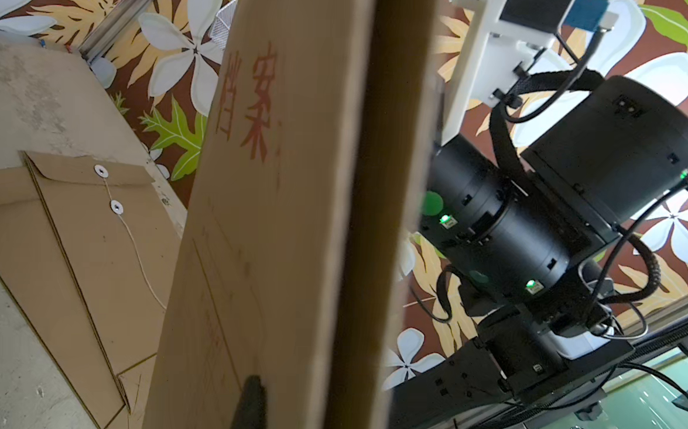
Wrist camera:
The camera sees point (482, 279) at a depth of 25 cm.
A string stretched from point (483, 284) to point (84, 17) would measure 83 cm.
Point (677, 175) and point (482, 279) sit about 10 cm from each other.
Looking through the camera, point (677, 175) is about 21 cm away.
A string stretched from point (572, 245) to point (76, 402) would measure 44 cm.
